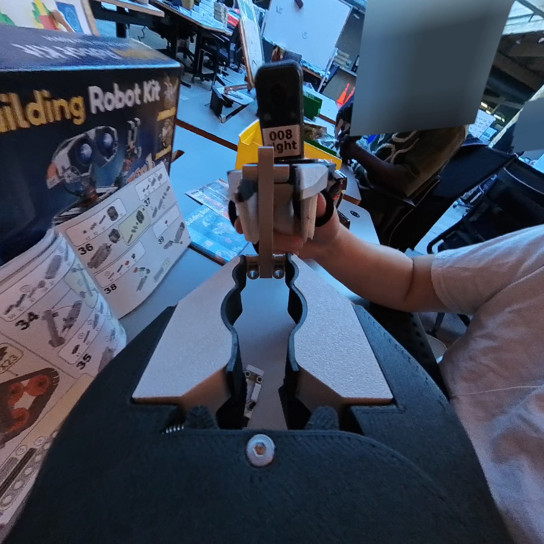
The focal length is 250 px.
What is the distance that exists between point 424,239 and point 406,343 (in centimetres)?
308.4

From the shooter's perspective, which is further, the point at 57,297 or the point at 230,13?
the point at 230,13

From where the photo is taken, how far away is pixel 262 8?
15.285 feet

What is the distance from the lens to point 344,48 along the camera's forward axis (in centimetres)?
474.7

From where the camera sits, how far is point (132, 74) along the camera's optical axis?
0.728 feet

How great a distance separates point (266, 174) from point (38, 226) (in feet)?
0.628

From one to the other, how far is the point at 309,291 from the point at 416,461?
62 mm

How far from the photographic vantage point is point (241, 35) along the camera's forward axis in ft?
3.446

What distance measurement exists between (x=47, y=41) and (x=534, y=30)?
7.966m

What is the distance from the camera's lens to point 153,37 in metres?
4.174

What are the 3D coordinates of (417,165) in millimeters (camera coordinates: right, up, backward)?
(595, 426, -1023)

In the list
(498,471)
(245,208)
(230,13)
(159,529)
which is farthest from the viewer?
(230,13)

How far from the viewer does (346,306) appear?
0.094 metres

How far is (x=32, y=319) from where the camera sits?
6.72 inches

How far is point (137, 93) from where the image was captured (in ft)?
0.774

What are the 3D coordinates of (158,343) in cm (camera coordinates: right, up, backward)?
(-3.6, -2.3, -7.8)

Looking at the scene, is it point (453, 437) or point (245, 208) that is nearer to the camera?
point (453, 437)

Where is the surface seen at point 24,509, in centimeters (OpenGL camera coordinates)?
(-4.6, -4.5, -4.4)

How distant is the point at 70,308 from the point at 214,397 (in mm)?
193

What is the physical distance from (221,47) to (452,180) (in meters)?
4.403

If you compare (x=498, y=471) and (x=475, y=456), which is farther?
(x=498, y=471)

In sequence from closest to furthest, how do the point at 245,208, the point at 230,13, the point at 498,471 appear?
the point at 245,208 < the point at 498,471 < the point at 230,13

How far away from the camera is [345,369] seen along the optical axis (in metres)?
0.070
